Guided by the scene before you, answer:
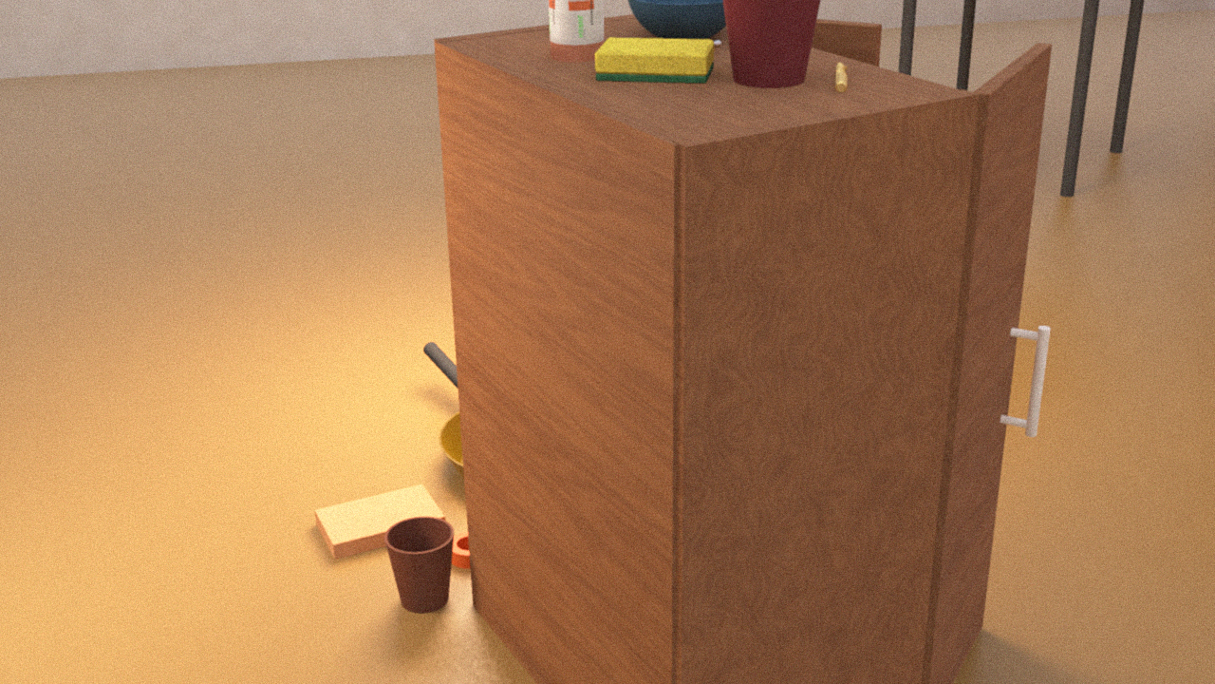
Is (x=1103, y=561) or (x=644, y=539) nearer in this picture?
(x=644, y=539)

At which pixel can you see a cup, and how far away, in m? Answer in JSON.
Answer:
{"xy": [421, 569], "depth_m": 1.472}

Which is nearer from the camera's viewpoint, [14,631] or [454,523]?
[14,631]

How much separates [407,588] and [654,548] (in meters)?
0.494

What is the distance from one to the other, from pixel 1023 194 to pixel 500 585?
0.661m

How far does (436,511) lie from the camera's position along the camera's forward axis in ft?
5.459

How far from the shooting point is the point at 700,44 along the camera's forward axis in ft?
3.643

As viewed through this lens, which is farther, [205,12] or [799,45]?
[205,12]

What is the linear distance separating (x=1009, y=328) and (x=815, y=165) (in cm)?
39.6

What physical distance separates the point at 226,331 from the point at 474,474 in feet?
3.197

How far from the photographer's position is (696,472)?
3.374 ft

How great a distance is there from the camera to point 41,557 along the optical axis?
1623 millimetres

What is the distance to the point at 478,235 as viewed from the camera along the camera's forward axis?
49.76 inches

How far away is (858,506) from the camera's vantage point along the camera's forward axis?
1.136m

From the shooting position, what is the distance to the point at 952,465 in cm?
117.7

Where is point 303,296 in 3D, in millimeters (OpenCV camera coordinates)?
(-539, -80, 2376)

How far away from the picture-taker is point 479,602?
1.494 metres

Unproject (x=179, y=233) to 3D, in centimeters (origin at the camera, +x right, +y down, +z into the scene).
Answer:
(-86.1, -21.9, 269.8)
